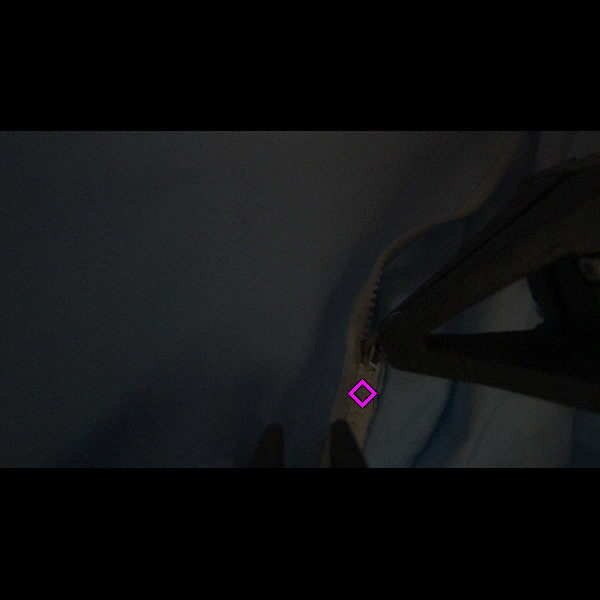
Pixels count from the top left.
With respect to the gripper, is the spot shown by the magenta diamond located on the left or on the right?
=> right
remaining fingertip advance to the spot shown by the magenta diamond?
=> 1.5 cm
